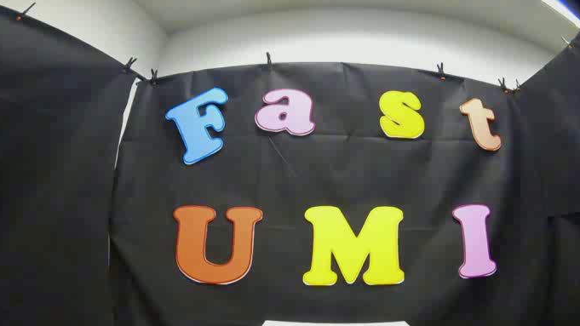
In this image, the depth of the point at [224, 87] is roughly 110.3cm.
In this image, the depth of the point at [105, 180] is roughly 85.7cm.
In this image, the depth of the point at [419, 43] is roughly 133.1cm.
In this image, the depth of the point at [273, 283] is roughly 77.3cm.
In this image, the depth of the point at [469, 112] is roughly 100.6cm.
